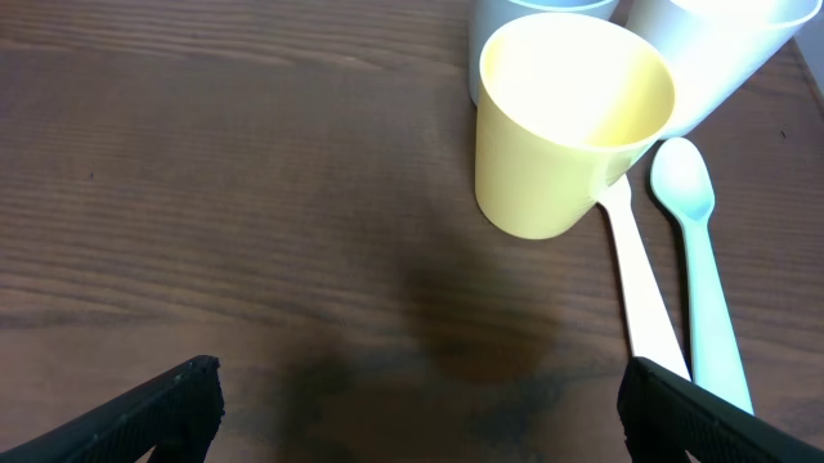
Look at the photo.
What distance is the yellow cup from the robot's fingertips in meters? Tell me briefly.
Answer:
0.166 m from the fingertips.
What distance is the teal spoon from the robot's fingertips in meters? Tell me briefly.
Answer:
0.208 m from the fingertips.
